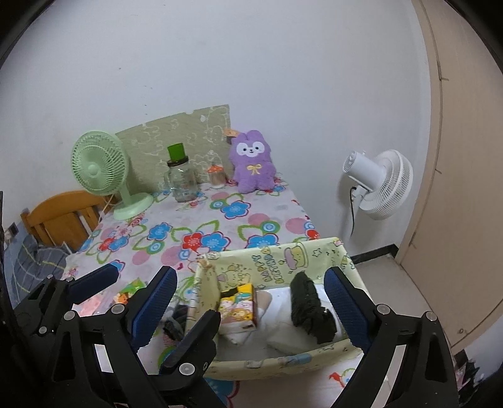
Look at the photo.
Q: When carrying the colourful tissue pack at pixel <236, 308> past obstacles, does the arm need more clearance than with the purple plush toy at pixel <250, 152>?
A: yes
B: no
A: B: no
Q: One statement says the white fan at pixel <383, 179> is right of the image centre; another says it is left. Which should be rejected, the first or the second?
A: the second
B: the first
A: A: the second
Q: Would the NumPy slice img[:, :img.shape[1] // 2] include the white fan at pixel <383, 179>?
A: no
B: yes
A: A: no
